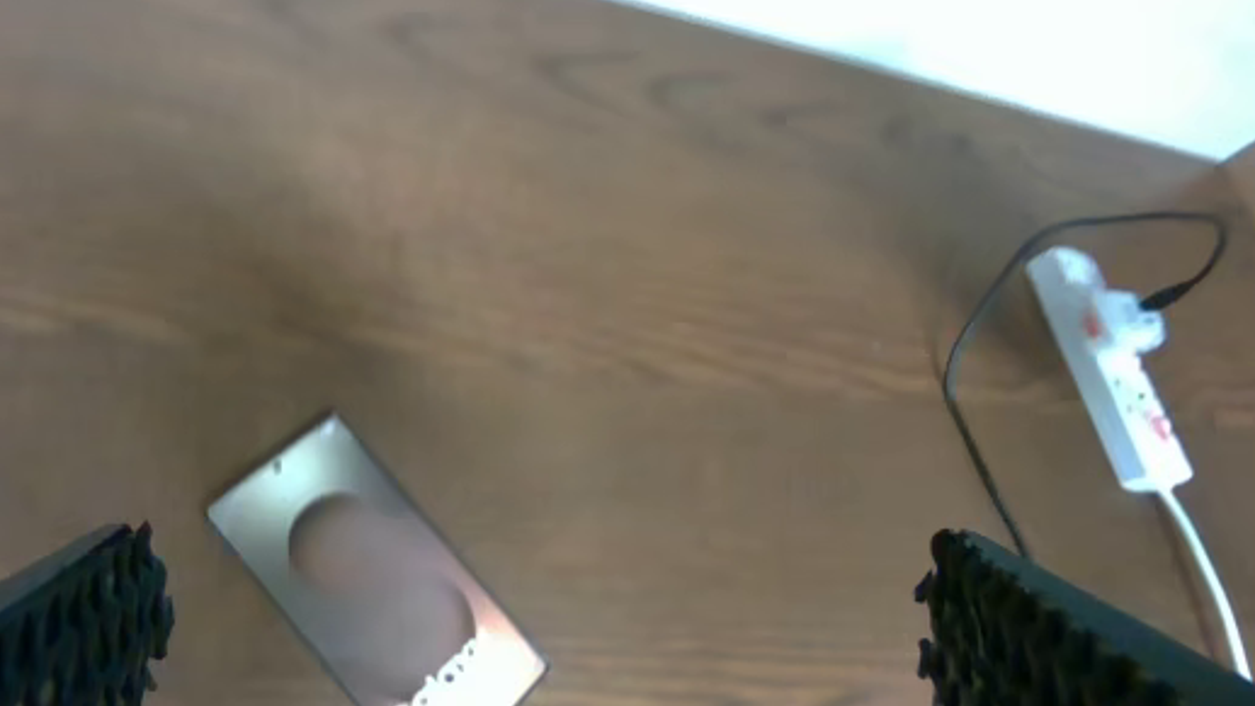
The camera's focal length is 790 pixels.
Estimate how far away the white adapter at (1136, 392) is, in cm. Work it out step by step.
Actual span ≈ 20.4 cm
Endpoints: (1072, 249), (1177, 483)
Apparent span = √((1177 − 1072)² + (483 − 249)²) = 256 px
Depth = focal length × actual span ÷ apparent span = 790 × 20.4 ÷ 256 = 63.0 cm
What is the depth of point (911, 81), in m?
0.775
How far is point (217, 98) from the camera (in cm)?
46.9
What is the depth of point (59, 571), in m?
0.077
